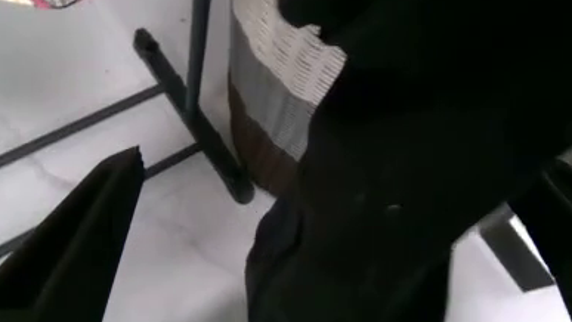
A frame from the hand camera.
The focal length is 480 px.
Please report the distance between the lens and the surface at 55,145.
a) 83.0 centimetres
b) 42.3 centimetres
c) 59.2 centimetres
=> a)
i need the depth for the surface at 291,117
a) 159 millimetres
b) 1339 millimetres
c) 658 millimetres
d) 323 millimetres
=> c)
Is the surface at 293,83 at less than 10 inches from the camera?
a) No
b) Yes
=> a)
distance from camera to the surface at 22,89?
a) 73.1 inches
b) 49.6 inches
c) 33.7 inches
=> c)
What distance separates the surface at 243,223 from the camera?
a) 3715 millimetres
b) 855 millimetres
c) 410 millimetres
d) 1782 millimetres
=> b)
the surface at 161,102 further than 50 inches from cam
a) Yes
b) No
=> b)
